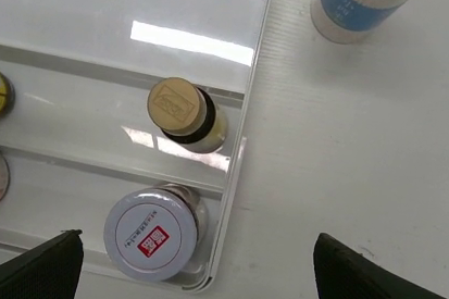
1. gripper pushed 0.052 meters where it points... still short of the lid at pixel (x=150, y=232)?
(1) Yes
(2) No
(1)
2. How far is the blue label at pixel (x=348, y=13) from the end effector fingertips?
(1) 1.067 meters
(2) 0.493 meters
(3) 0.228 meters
(3)
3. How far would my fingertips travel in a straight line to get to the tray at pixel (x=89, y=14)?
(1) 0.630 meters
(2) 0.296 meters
(2)
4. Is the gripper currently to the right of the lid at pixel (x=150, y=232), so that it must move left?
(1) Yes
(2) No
(1)
